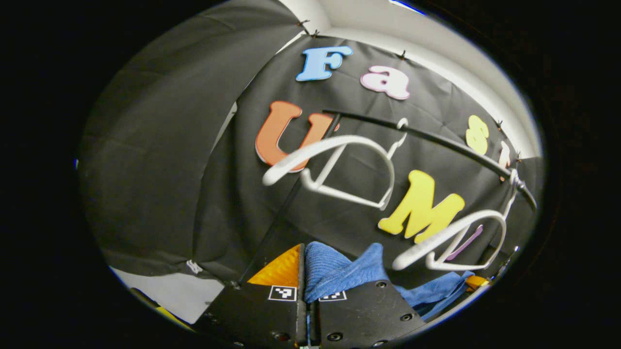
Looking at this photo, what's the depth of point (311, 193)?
51.4 centimeters

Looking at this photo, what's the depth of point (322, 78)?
51.5 centimeters

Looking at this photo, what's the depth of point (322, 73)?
51.3 centimeters

